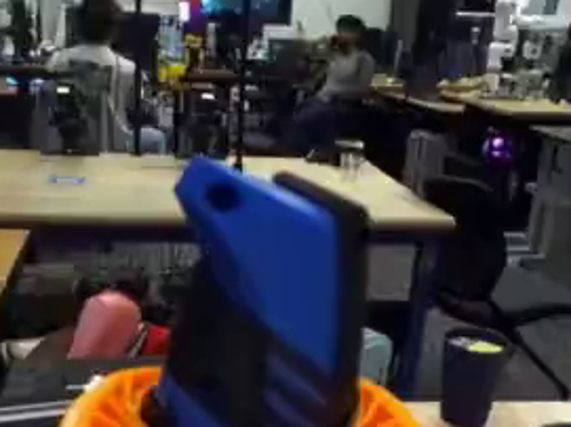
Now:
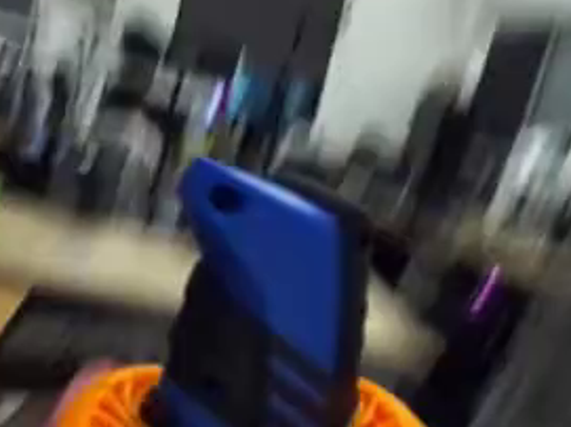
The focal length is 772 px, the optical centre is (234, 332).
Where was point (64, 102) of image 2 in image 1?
[29, 27]
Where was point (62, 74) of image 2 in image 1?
[20, 0]
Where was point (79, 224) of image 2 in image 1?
[66, 159]
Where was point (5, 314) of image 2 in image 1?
[10, 259]
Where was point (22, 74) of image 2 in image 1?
out of view
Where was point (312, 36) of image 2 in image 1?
out of view
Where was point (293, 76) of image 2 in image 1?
out of view
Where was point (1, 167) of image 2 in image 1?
out of view
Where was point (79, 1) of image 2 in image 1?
out of view
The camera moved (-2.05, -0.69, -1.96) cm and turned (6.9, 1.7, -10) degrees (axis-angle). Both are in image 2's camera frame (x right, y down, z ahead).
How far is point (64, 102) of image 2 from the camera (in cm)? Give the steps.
In image 1: (29, 27)
Lens distortion: small
With the camera's turn undone = (29, 27) rotated by (-6.9, -1.7, 10) degrees = (60, 97)
Disparity in y = 97 - 102 = -5 px, too small to triangulate
Depth: about 421.3 cm
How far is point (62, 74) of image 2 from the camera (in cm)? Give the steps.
In image 1: (20, 0)
Lens distortion: small
With the camera's turn undone = (20, 0) rotated by (-6.9, -1.7, 10) degrees = (56, 71)
Disparity in x = 56 - 62 = -6 px, too small to triangulate
Depth: about 418.0 cm
